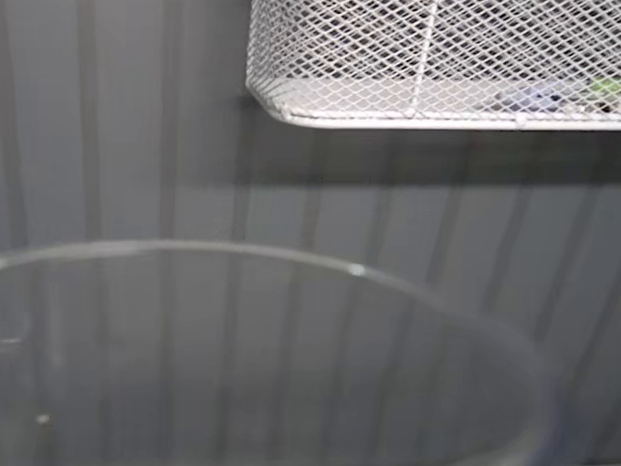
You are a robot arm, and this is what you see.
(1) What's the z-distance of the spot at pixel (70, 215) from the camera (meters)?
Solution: 0.439 meters
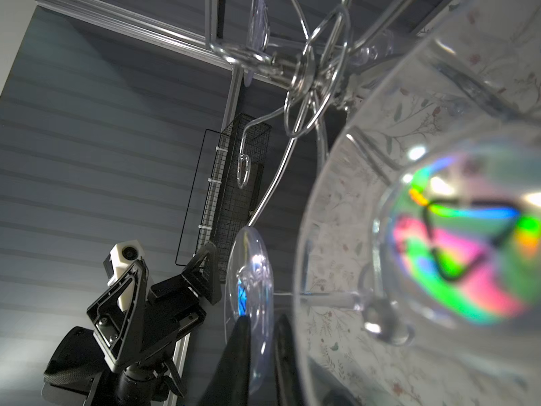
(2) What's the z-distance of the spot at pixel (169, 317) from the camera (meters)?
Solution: 0.266 meters
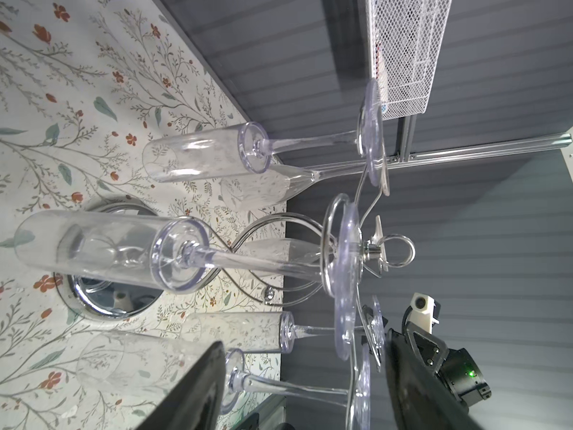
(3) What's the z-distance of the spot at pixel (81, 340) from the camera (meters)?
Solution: 0.305 meters
